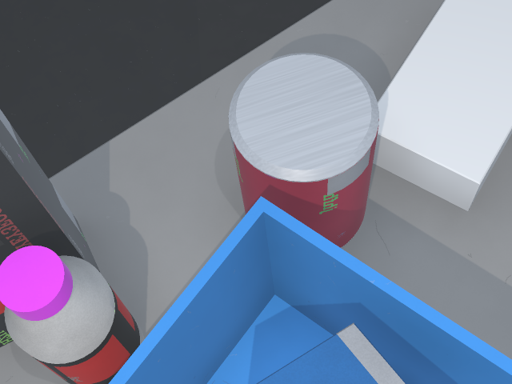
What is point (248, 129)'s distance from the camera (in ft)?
1.198

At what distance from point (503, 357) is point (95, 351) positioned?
0.186 meters

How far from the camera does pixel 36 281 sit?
322 millimetres

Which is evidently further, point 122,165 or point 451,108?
point 122,165

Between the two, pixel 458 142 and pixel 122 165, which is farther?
pixel 122 165

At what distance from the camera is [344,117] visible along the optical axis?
14.35 inches

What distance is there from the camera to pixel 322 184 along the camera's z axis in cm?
36.0

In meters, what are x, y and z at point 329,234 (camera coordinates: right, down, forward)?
(0.041, 0.023, 0.418)

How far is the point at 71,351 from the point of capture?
0.346 m

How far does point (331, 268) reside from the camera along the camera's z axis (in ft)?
1.101

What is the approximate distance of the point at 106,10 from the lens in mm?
1426

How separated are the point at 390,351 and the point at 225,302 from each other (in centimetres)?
8.8

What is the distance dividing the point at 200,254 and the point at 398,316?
0.526 feet

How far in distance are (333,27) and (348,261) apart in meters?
0.249

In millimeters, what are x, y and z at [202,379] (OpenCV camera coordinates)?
(-29, 101, 406)

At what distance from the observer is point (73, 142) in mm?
1305

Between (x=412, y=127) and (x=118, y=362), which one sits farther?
(x=412, y=127)

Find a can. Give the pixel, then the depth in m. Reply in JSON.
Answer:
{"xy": [306, 141], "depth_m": 0.360}
